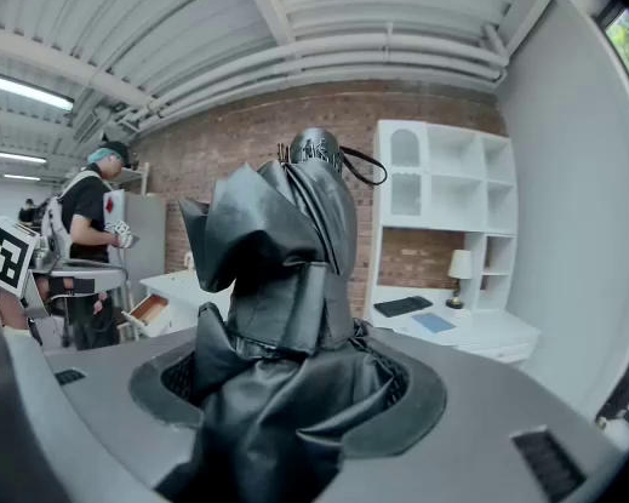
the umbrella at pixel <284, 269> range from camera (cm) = 8.1
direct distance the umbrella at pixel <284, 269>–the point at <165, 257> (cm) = 235.8
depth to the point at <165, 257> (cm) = 170.8
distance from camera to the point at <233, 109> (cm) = 140.3
